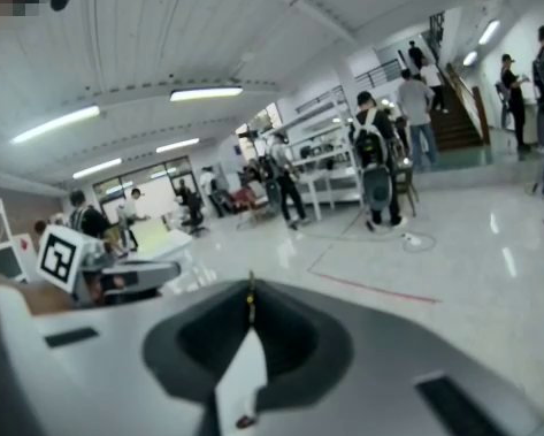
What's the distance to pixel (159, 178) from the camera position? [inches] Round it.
Roughly 178 in from the viewpoint.
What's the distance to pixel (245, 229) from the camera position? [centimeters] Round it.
Maybe 371 cm.
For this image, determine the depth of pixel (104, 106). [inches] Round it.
Maybe 54 in.
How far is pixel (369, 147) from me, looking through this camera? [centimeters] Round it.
Around 161 cm.
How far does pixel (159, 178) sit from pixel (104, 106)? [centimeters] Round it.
339 cm or so.
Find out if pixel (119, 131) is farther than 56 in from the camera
Yes
